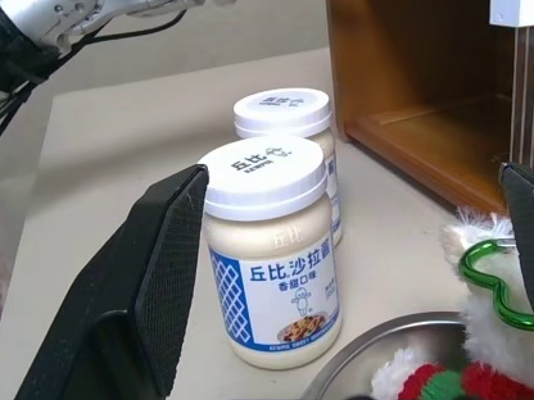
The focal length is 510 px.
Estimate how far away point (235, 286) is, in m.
0.220
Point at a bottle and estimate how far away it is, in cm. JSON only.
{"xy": [267, 209], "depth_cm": 20.5}
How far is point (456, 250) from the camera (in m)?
0.166
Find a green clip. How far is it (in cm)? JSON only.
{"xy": [514, 318], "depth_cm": 13.0}
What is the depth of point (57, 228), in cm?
37.2
